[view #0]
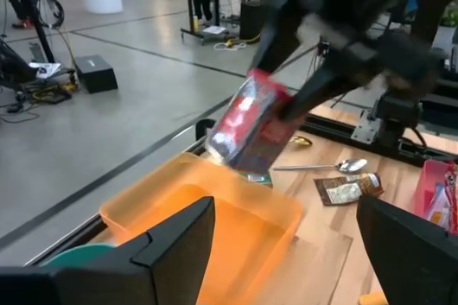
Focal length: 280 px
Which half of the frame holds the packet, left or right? right
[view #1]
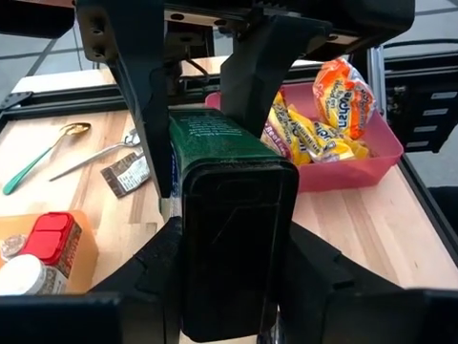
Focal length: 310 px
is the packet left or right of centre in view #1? right
